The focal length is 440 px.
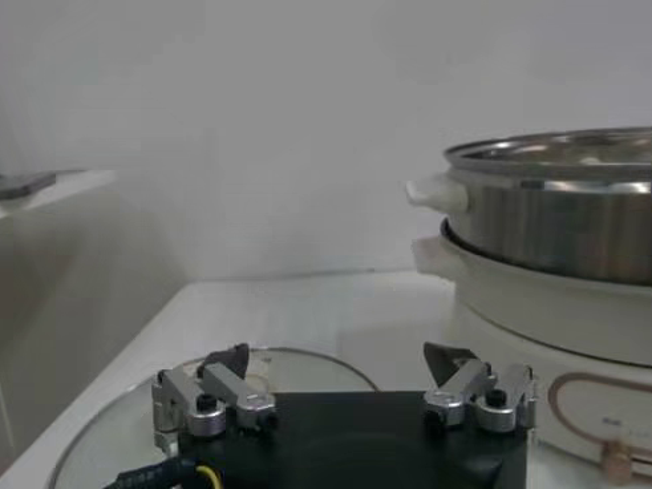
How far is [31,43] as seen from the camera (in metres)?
0.67

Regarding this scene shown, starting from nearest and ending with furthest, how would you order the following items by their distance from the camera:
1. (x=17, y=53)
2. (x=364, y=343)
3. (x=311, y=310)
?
(x=364, y=343) → (x=311, y=310) → (x=17, y=53)

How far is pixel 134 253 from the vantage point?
759 mm

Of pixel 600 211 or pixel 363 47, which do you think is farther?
pixel 363 47

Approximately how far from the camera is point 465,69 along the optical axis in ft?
2.14

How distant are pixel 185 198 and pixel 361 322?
0.37 m

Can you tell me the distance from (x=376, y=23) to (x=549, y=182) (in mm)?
466

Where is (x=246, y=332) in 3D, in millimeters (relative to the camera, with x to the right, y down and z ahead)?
(-104, 115, 566)

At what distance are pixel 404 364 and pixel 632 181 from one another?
0.956 ft

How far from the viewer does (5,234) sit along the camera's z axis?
2.482ft

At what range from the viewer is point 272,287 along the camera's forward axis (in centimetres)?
71.1

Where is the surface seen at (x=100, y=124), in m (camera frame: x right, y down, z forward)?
(-0.368, -0.195, 0.698)

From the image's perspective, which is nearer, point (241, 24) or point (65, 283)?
point (241, 24)

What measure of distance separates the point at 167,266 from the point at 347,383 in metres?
0.46

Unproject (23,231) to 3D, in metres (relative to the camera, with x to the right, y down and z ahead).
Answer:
(-0.538, -0.022, 0.755)

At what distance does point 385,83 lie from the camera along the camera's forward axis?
0.66 meters

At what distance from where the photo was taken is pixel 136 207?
0.73 metres

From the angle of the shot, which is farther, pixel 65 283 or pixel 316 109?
pixel 65 283

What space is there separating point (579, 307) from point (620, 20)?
0.55 meters

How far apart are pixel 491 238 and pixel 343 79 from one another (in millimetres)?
428

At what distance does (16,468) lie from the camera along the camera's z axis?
0.36 meters

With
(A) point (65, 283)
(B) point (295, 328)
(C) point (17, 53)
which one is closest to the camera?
(B) point (295, 328)

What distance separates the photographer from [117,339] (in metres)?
0.81
